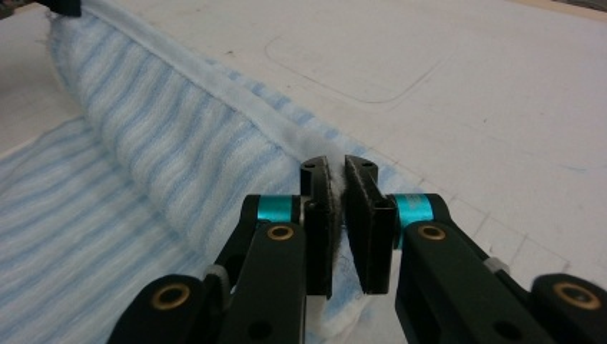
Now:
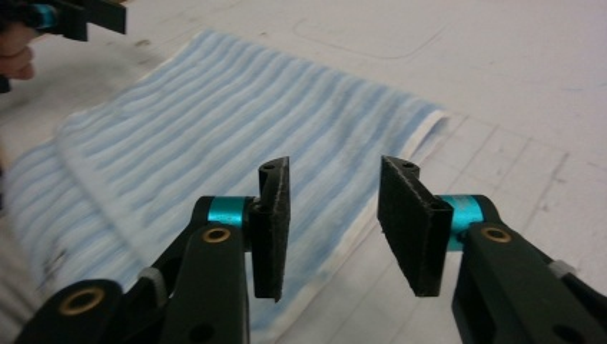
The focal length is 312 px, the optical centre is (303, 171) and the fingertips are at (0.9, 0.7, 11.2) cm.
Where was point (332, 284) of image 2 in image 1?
out of view
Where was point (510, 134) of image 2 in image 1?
[503, 227]
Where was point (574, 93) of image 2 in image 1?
[576, 174]
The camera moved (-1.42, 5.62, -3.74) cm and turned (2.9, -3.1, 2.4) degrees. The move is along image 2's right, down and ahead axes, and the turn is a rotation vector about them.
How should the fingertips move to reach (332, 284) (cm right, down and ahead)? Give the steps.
Match in image 1: out of view, so can't triangulate
Depth by eye ≈ 14.6 cm
Right of the camera = (x − centre x) × depth / focal length = (332 − 303) × 14.6 / 312 = 1.4 cm
Down from the camera = (y − centre y) × depth / focal length = (284 − 171) × 14.6 / 312 = 5.3 cm
Offset = (right, down, depth) − fingertips = (1.4, 5.3, 14.6) − (0.9, 0.7, 11.2) = (0.5, 4.6, 3.4) cm
Between the fingers? no
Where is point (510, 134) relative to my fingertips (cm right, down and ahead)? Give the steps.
Match in image 1: (503, 227)
Lens distortion: small
With the camera's turn undone = (503, 227) rotated by (-2.9, 3.1, -2.4) degrees = (533, 237)
Disparity in y = 237 − 134 = 103 px
Pixels from centre = 237 − 171 = 66 px
Depth = (focal length × move down − pixels from centre × move ahead) / disparity = (312 × 5.62 − 66 × (-3.74)) / 103 = (1753.44 − (-246.84)) / 103 = 2000.28 / 103 = 19.4 cm
Right of the camera ≈ 13.0 cm
Down from the camera ≈ -2.4 cm
Offset = (right, down, depth) − fingertips = (13.0, -2.4, 19.4) − (0.9, 0.7, 11.2) = (12.1, -3.1, 8.2) cm
Between the fingers? no
